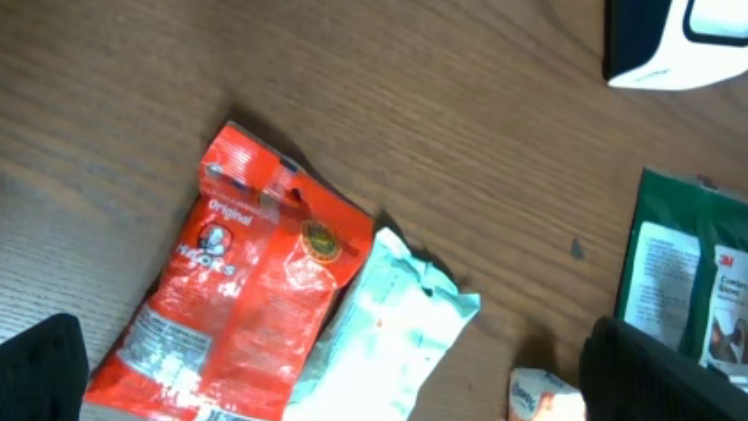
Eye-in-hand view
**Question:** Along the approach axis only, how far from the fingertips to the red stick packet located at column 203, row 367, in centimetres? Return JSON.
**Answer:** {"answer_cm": 14.5}

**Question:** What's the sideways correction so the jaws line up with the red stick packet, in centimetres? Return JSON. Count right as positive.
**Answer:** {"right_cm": -6.5}

